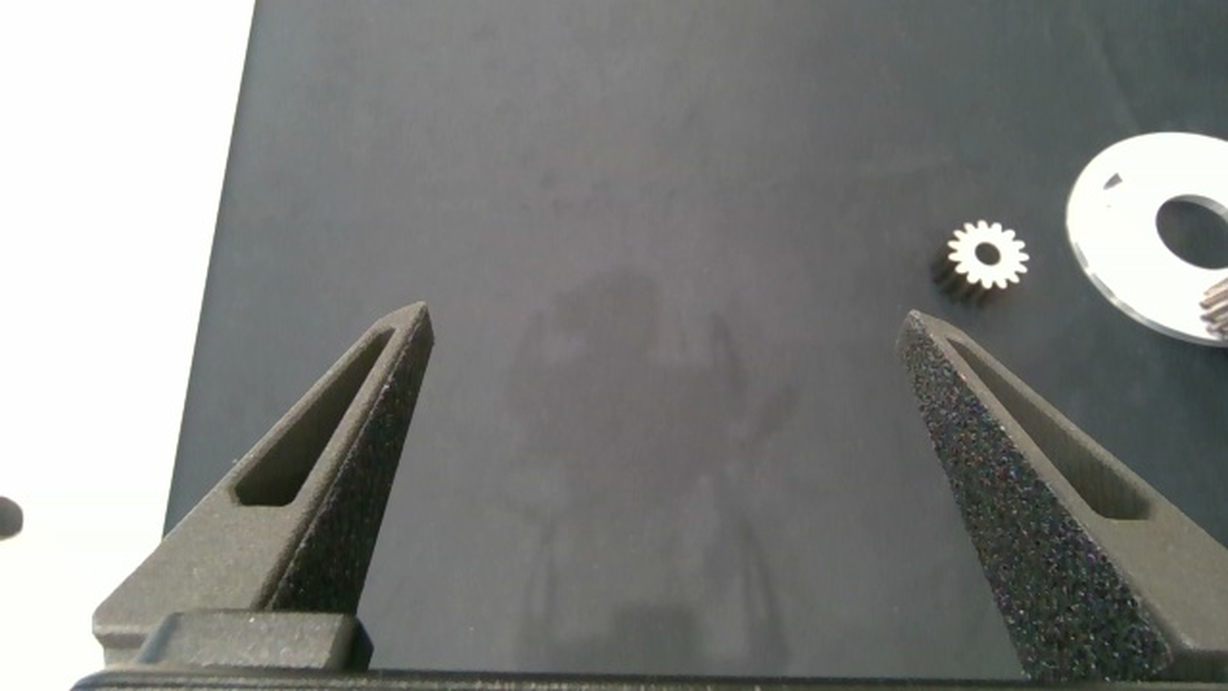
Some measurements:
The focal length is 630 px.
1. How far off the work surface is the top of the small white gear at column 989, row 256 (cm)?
2.7 cm.
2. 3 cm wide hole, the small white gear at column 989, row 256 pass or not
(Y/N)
N.
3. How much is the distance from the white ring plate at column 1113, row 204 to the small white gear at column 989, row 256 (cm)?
9.9 cm.
